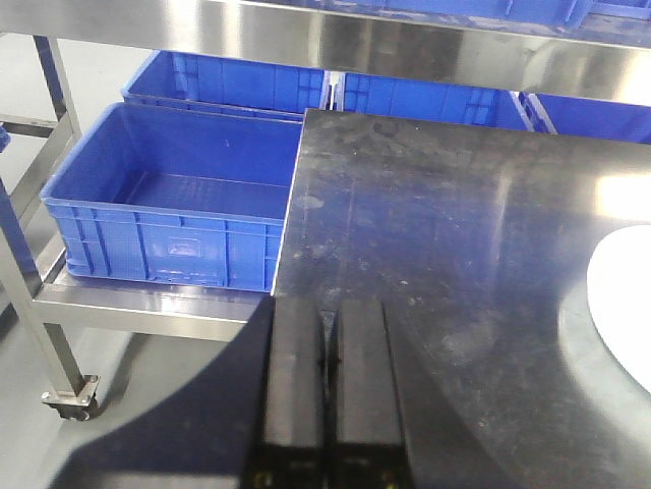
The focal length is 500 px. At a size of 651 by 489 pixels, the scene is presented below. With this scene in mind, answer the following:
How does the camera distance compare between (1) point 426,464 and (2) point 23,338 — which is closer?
(1) point 426,464

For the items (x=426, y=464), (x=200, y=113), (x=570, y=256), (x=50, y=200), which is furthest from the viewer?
(x=200, y=113)

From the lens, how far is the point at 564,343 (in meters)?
0.335

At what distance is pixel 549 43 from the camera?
0.496 metres

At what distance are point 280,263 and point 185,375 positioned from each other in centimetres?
94.7

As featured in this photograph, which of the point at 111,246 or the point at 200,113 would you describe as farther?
the point at 200,113

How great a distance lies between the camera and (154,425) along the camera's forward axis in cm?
6.9

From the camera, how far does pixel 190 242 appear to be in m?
0.824

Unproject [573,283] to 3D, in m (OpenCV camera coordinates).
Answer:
(0.197, 0.048, 0.380)

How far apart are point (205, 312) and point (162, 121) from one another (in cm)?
44.3

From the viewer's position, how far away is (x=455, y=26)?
19.46 inches

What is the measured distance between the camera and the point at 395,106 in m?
1.299

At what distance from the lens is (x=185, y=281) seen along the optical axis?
888 mm

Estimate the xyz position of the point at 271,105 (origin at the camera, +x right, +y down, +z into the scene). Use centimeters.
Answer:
(-11.6, -33.1, 144.9)

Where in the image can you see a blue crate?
(174, 204)

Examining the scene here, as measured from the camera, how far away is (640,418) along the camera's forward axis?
0.297 metres

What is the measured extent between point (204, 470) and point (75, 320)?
2.956 feet
